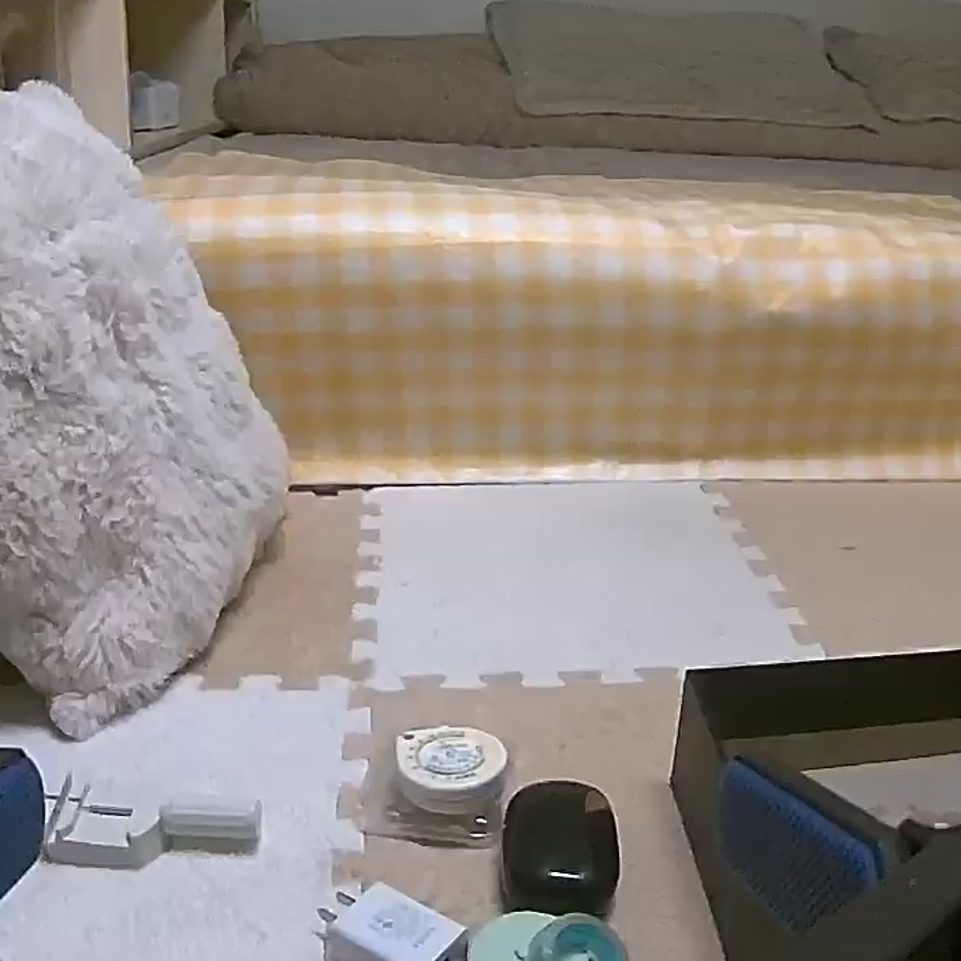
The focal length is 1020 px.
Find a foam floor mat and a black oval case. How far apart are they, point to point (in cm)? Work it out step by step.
Foam floor mat: at (562, 563), depth ≈ 72.7 cm
Black oval case: at (558, 846), depth ≈ 42.2 cm
Gap across the image ≈ 12.2 cm
Depth gap = 72.7 - 42.2 = 30.5 cm
Distance = √(gap across the image² + depth gap²) = √(12.2² + 30.5²) = 32.8 cm
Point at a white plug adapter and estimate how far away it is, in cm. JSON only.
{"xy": [125, 830], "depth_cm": 45.4}
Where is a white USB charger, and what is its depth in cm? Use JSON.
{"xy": [398, 946], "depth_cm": 38.1}
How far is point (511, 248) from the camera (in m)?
0.756
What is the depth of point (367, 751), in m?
0.537
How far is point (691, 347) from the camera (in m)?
0.785
